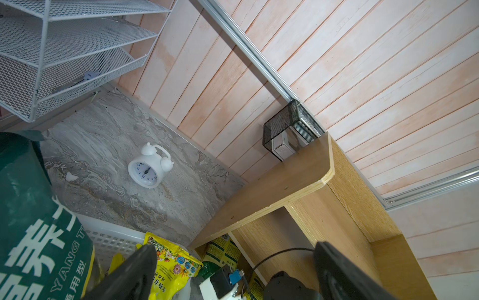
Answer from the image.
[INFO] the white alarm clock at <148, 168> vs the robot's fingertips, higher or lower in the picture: higher
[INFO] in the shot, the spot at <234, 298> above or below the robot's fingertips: below
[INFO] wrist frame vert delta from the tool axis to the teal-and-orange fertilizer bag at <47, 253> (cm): down by 5.1
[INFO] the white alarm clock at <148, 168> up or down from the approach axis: down
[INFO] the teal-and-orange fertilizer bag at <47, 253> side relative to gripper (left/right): left
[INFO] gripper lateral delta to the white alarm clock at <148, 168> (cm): left by 21.7
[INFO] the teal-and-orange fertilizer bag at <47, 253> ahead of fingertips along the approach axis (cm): 3.1
